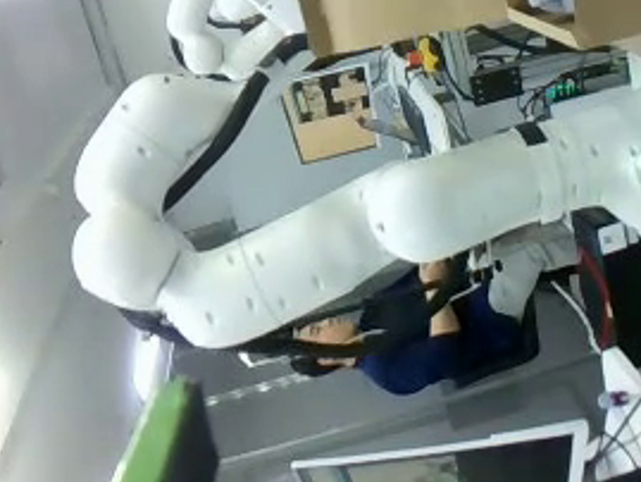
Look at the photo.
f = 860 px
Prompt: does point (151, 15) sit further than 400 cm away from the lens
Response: Yep.

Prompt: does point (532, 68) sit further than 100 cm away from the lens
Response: Yep.

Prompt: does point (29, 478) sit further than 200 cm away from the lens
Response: Yep.

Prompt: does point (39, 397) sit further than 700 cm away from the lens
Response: Nope.

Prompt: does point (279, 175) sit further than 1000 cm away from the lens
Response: Nope.

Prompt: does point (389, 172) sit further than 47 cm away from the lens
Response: Yep.

